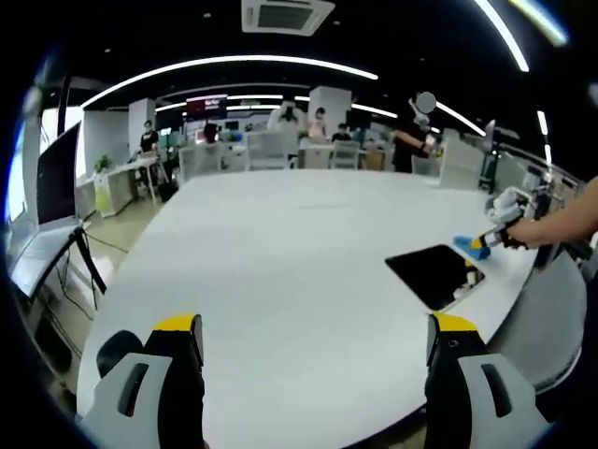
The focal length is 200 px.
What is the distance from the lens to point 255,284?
31.3 cm

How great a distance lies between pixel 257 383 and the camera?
6.50 inches

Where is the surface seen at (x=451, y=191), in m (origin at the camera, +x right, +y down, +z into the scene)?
(0.987, -0.256, 1.097)

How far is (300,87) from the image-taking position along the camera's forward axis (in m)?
4.72

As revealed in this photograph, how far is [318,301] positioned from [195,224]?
40.3cm

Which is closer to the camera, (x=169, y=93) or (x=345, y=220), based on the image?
(x=345, y=220)

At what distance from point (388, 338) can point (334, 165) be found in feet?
10.65

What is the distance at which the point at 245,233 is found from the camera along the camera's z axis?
462 mm

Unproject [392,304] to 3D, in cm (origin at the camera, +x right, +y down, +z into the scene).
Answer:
(13.5, 12.2, 28.2)

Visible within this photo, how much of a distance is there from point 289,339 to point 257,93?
6.16 m

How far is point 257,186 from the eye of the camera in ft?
2.71

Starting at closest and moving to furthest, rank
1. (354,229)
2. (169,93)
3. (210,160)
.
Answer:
(354,229)
(210,160)
(169,93)

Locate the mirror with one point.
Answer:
[435,272]

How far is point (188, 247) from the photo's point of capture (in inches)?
15.46

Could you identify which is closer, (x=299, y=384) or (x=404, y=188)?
(x=299, y=384)

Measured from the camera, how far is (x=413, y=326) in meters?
0.24

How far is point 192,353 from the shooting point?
6.5 centimetres

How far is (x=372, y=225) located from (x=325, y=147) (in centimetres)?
276.9
